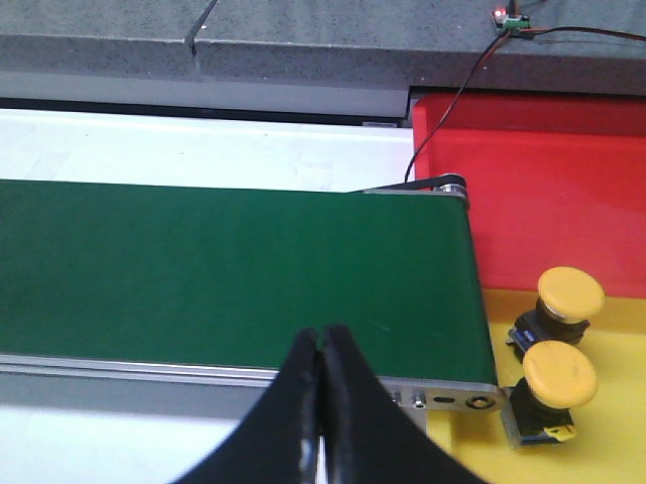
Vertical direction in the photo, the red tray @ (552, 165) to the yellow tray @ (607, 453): down.
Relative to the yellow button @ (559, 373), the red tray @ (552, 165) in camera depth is farther.
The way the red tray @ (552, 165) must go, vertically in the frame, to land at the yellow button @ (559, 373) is down.
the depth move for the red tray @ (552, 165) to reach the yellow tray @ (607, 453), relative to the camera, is closer
